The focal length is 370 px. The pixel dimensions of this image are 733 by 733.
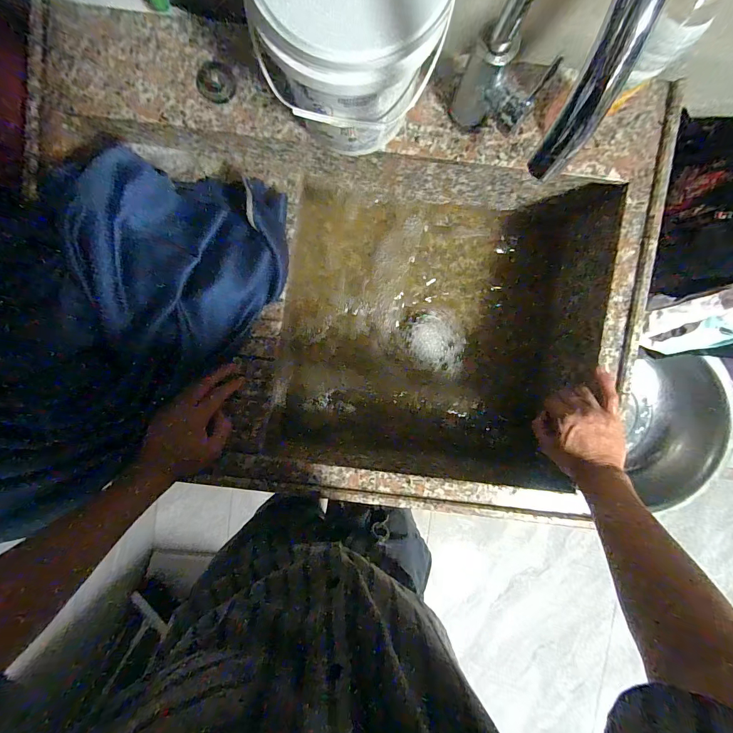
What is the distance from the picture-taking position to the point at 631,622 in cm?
32.7

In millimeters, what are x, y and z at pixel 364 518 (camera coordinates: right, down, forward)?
(-4, 249, 590)

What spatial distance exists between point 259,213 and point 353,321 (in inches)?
9.30

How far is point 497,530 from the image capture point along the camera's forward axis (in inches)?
55.54

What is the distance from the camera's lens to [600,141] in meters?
0.48

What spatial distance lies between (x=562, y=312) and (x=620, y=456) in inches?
10.08

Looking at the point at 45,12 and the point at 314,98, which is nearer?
the point at 314,98

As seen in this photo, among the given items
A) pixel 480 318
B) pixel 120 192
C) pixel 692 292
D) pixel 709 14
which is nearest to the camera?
pixel 709 14

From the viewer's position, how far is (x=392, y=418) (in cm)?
65.1

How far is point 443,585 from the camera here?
1440 millimetres

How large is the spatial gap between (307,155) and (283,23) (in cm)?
25.7

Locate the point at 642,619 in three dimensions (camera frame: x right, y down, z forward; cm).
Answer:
(24.4, 22.5, 32.0)

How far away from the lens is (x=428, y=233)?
0.68 m

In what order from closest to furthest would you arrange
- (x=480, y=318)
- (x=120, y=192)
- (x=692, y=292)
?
(x=120, y=192)
(x=692, y=292)
(x=480, y=318)

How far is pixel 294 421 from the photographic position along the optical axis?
630 millimetres

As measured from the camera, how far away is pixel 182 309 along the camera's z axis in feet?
1.51

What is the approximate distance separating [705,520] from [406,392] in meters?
1.53

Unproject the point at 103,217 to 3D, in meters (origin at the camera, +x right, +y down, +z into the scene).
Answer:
(-0.305, -0.171, 0.425)

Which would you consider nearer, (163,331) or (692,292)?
(163,331)

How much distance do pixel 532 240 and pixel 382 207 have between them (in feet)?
0.89

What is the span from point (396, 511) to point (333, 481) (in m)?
0.17

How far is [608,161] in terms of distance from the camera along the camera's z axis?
487 mm

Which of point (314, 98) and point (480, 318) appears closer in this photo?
point (314, 98)
